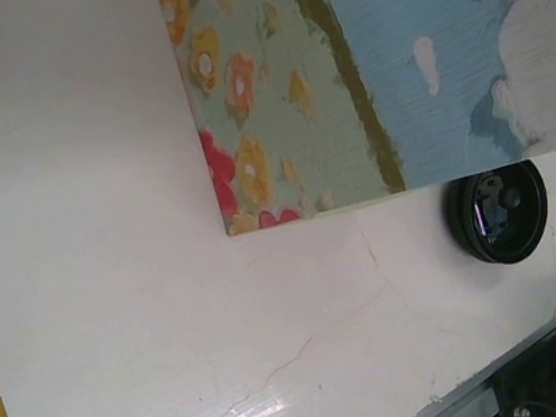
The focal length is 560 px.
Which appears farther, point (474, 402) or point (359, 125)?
point (474, 402)

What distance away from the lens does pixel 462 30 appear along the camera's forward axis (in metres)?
0.169

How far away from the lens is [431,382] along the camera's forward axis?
1.374 feet

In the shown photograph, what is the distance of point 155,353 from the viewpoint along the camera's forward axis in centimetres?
30.5

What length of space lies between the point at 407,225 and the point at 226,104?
0.199 m

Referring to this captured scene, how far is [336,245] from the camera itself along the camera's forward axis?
387 mm

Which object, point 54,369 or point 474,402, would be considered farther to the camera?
point 474,402

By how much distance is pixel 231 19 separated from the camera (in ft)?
0.874

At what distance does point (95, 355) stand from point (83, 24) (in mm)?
180

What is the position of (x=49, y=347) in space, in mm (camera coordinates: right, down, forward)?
(-113, 69, 275)

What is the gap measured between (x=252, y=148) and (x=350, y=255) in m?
0.145

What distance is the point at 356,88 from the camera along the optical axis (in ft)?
0.690

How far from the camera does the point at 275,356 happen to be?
1.138ft

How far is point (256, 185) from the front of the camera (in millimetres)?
288

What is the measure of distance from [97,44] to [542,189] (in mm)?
366

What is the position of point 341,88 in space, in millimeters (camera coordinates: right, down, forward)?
(25, -46, 216)

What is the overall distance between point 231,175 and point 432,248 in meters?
0.204

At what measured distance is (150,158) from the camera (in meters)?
0.321

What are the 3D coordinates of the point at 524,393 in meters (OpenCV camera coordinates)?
(0.205, 0.154, 0.464)

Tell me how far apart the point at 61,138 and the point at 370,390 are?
0.843ft

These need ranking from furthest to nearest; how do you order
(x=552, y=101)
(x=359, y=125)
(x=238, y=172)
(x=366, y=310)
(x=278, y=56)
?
(x=366, y=310), (x=238, y=172), (x=278, y=56), (x=359, y=125), (x=552, y=101)

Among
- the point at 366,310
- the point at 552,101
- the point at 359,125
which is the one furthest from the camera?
the point at 366,310

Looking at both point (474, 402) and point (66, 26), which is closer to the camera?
point (66, 26)
